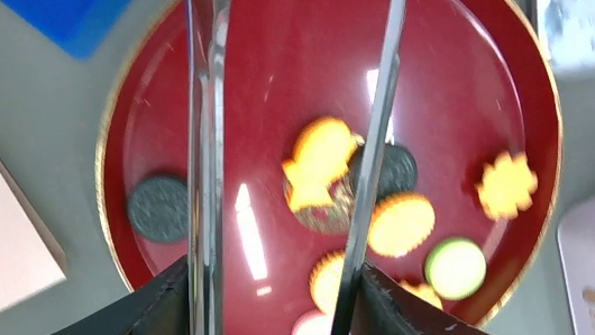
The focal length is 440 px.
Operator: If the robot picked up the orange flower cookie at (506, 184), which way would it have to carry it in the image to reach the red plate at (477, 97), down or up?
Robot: up
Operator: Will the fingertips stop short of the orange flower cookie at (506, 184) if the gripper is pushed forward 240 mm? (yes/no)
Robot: no
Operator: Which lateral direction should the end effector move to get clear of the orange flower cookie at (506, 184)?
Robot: left
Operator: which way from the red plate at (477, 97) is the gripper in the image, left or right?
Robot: left
